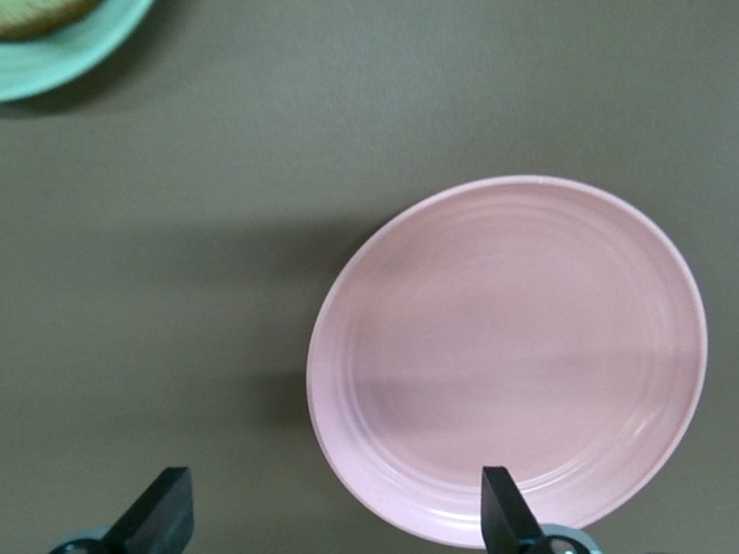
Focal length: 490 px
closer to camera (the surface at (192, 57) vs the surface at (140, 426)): The surface at (192, 57)
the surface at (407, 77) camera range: 23.0 centimetres
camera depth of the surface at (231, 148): 23.4 centimetres
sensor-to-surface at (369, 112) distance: 23.3 centimetres
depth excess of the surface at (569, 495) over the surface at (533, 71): 3.5 centimetres
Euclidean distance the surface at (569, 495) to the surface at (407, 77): 23.5 centimetres
